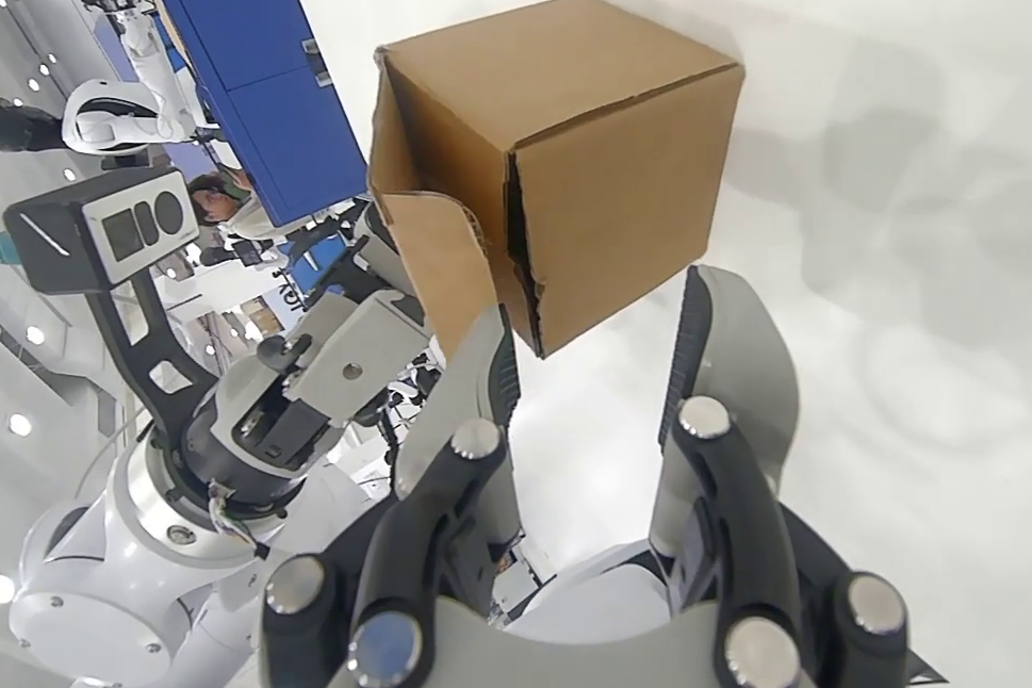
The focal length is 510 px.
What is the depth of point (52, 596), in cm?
19.8
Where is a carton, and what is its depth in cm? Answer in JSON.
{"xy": [546, 157], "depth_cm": 11.4}
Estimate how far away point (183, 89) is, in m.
1.634
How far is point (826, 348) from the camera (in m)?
0.178
